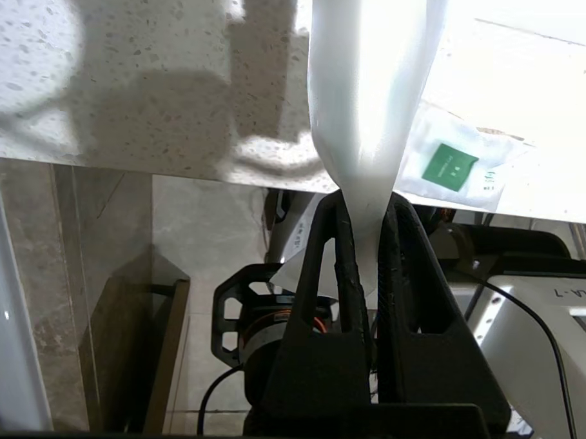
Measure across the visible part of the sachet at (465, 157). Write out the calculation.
Physical span ≈ 5.4 cm
Edge pixels: (449, 202), (476, 127)
Span in the image = √((476 - 449)² + (202 - 127)²) = 80 px
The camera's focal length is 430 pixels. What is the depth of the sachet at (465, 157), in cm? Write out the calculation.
Distance = focal length · physical span / span in the image = 430 · 5.4 / 80 = 29.0 cm
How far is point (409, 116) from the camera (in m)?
0.110
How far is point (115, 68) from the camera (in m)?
0.233
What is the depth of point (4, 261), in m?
0.543
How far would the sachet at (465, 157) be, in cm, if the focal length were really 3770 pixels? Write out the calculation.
Distance = focal length · physical span / span in the image = 3770 · 5.4 / 80 = 254.5 cm
